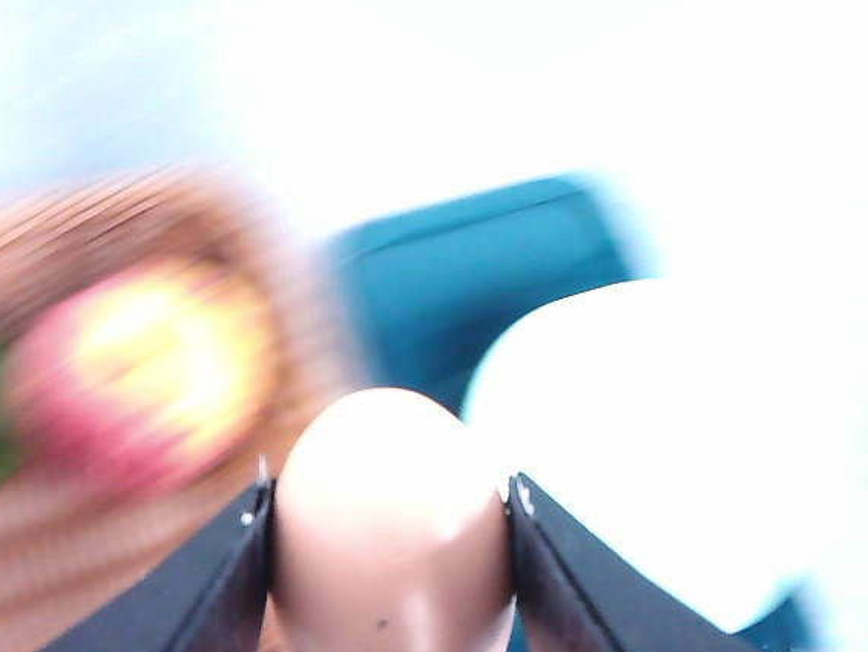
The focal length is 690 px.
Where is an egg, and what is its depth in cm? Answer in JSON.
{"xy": [391, 543], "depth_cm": 10.6}
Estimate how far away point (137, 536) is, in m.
0.266
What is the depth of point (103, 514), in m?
0.265
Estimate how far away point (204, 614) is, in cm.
8.5
